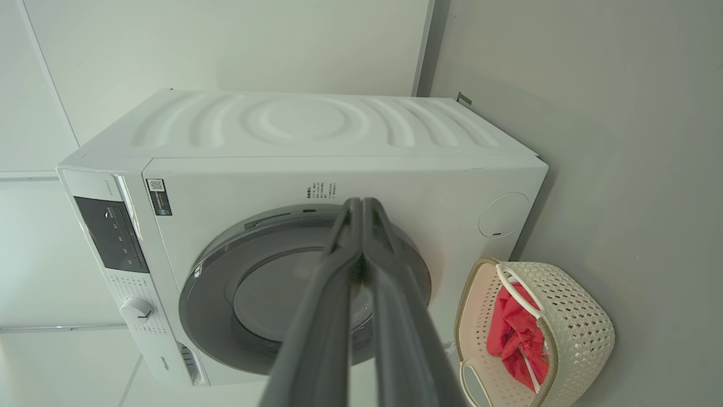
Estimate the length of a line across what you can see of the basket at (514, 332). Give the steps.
True size ≈ 28.2 cm
Endpoints: (455, 332), (614, 332)
Size in the image = 614 - 455 = 159 px
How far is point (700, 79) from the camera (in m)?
0.354
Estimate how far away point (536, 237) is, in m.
0.615
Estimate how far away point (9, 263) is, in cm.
111.0
